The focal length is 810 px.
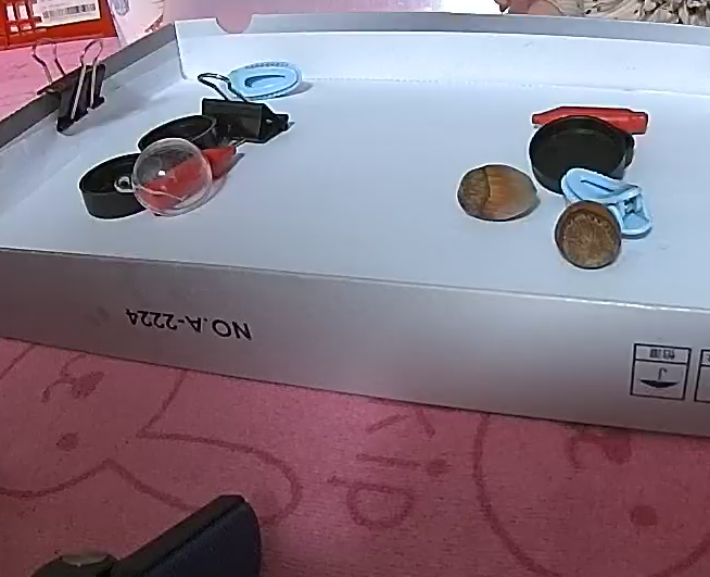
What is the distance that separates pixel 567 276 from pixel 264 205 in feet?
0.369

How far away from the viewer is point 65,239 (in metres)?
0.284

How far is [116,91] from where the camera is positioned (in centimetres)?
37.5

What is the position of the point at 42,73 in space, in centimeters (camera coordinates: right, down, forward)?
(-21.6, -14.3, 50.8)

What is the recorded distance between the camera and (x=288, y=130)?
336mm

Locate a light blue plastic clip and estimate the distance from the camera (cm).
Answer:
(609, 196), 24.0 cm

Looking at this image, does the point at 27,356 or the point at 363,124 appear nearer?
the point at 27,356

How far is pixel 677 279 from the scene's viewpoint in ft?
0.710

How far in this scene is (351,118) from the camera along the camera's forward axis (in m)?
0.339

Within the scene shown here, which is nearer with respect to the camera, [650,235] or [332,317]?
[332,317]

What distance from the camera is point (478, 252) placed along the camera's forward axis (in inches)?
9.45

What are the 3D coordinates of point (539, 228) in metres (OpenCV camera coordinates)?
(0.057, -0.019, 0.247)

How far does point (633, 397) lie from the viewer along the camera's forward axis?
0.165 meters

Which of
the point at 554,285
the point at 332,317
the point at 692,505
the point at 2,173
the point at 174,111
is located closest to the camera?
the point at 692,505

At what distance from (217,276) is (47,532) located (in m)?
0.072

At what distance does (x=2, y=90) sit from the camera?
490 millimetres

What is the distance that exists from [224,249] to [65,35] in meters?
0.413

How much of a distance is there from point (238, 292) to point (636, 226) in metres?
0.124
